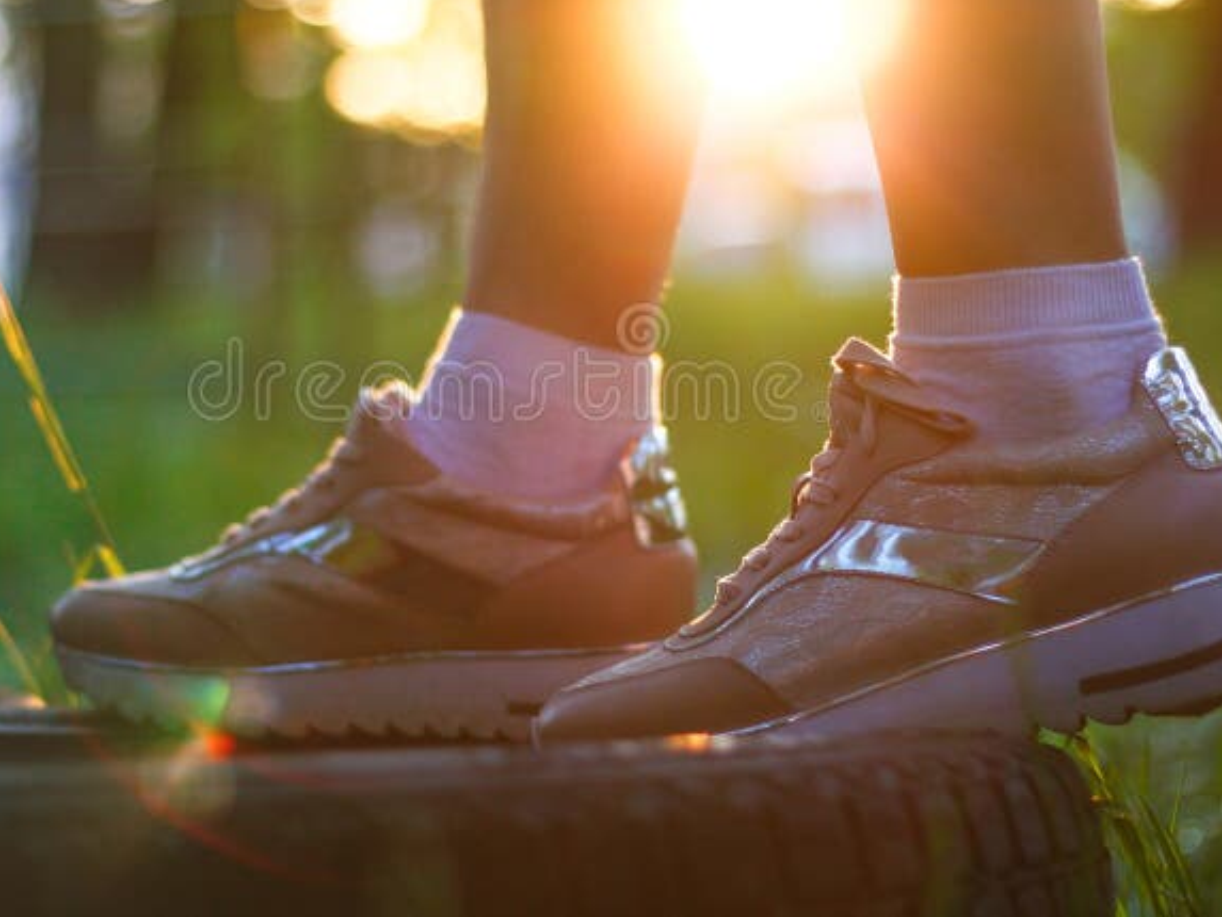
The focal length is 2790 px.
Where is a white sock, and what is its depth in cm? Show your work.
Location: (1031, 344)
Edges: (890, 344), (1165, 344)
Size in the image = 1165 − 890 = 275 px
True size ≈ 9.3 cm
Distance from the camera = focal length × true size / size in the image = 2790 × 9.3 / 275 = 94.4 cm
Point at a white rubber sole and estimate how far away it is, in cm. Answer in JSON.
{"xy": [1090, 668], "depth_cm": 91.7}
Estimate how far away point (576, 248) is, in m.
1.091
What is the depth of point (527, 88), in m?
1.092
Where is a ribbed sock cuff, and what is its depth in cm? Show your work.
Location: (1024, 306)
Edges: (896, 314), (1148, 295)
Size in the image = √((1148 − 896)² + (314 − 295)²) = 253 px
True size ≈ 8.5 cm
Distance from the camera = focal length × true size / size in the image = 2790 × 8.5 / 253 = 93.7 cm
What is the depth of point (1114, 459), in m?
0.929
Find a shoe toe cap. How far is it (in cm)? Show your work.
Location: (660, 702)
Edges: (540, 715), (773, 692)
Size in the image = √((773 − 540)² + (715 − 692)²) = 234 px
True size ≈ 7.7 cm
Distance from the camera = focal length × true size / size in the image = 2790 × 7.7 / 234 = 91.8 cm
